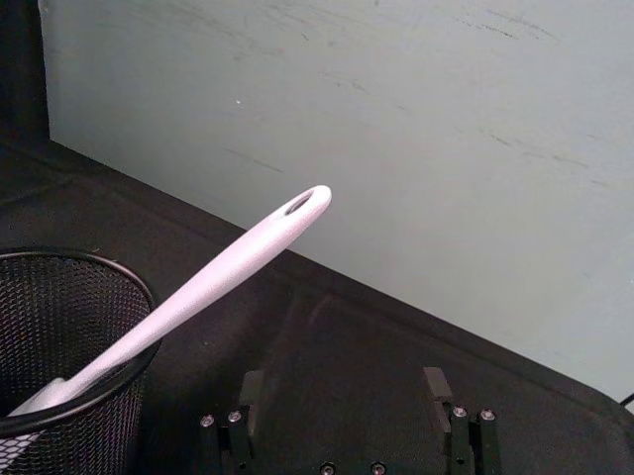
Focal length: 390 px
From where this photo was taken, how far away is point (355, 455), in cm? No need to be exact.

25

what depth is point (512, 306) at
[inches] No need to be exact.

27

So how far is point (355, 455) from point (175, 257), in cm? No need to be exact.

21

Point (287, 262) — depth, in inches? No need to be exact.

15

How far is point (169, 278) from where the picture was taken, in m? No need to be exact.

0.32

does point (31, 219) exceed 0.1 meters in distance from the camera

yes

